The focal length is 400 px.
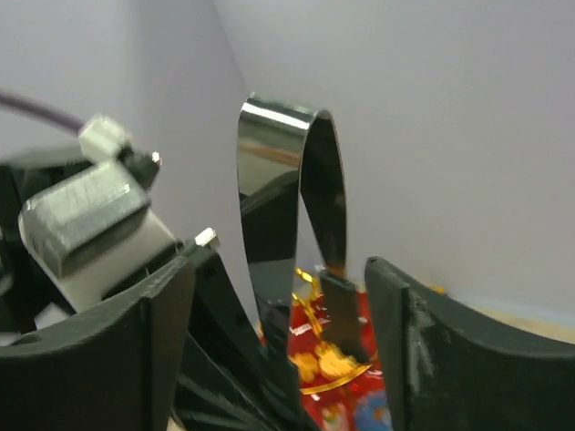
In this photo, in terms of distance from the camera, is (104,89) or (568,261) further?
(104,89)

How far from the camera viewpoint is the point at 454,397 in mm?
77

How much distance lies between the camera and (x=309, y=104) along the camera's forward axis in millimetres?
864

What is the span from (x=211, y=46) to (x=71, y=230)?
0.852m

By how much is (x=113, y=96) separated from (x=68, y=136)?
117 mm

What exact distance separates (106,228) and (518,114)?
598 mm

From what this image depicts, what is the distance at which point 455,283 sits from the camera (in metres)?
0.786

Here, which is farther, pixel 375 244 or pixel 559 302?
pixel 375 244

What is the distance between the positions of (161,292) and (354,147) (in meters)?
0.750

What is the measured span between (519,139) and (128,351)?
0.640 metres

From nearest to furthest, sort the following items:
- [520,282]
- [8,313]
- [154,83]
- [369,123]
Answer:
[8,313], [520,282], [369,123], [154,83]

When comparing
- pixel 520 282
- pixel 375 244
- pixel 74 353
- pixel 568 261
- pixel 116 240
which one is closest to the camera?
pixel 74 353

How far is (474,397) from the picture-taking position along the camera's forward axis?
69mm

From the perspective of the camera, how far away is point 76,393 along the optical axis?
2.66 inches

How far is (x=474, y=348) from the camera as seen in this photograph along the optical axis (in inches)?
2.73

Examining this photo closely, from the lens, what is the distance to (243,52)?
0.944 meters

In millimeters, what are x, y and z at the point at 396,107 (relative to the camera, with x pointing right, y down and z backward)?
(196, -192, -713)

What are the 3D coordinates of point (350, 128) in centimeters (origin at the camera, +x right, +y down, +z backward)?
(12.8, -17.6, -81.4)

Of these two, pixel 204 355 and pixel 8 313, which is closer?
pixel 204 355

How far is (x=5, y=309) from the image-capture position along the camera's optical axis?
0.772 feet

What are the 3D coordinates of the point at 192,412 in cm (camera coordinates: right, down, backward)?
(-4.9, 10.2, -20.2)

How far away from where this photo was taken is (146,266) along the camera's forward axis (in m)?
0.201

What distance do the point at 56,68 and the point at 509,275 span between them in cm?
89.7
